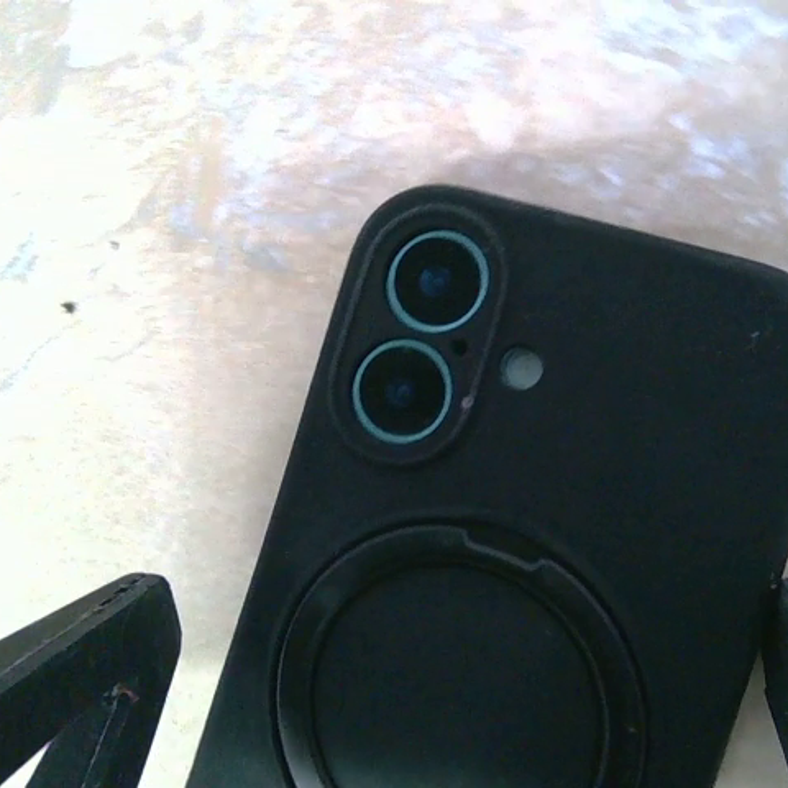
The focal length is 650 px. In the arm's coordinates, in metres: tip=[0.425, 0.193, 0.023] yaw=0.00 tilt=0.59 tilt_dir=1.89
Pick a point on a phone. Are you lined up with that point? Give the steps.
Phone: at (562, 434)
Where the gripper would land: (465, 614)
Gap right in the picture ≈ 0.014 m
Gap up in the picture ≈ 0.026 m
Picture right, in the arm's axes = (cos(yaw), sin(yaw)) = (cos(0.00), sin(0.00)) = (1.000, 0.000)
Picture up, in the arm's axes = (-sin(yaw), cos(yaw)) = (0.000, 1.000)
Move = gap right * picture right + gap up * picture up = 0.014 * (1.000, 0.000) + 0.026 * (0.000, 1.000) = (0.014, 0.026) m
New position = tip + move = (0.425, 0.193) + (0.014, 0.026) = (0.439, 0.219) m
Distance to move = sqrt(0.014^2 + 0.026^2) = 0.030 m
Lined up (within 0.02 m)? 0.030 >= 0.02, so no
